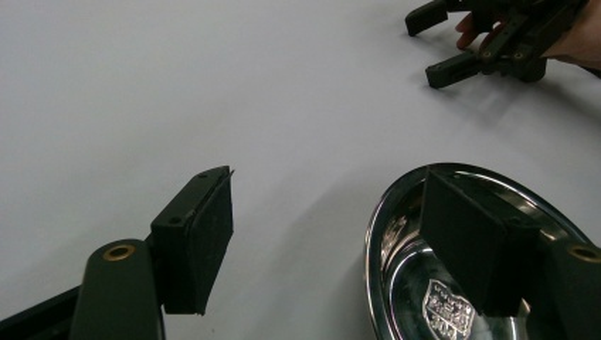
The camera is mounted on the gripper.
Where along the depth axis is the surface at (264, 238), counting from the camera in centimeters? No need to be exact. 17
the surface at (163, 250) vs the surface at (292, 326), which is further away surface at (292, 326)
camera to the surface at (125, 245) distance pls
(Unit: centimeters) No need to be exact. 7
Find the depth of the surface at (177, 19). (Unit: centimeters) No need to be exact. 26
